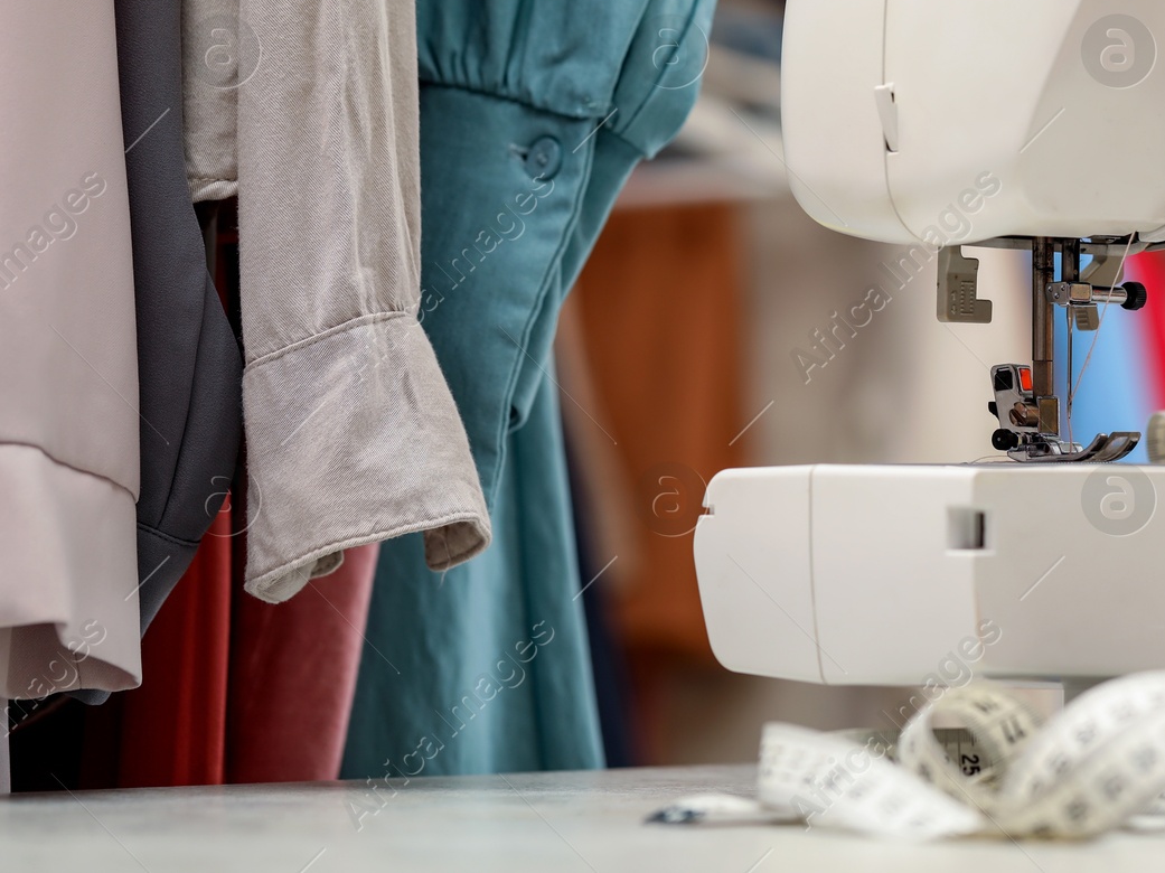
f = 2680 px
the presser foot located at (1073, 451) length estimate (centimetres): 4
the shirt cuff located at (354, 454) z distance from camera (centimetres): 72
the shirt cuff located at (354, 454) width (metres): 0.07
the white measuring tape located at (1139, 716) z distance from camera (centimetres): 64
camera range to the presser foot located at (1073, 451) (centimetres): 77
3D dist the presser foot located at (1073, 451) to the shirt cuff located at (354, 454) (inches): 8
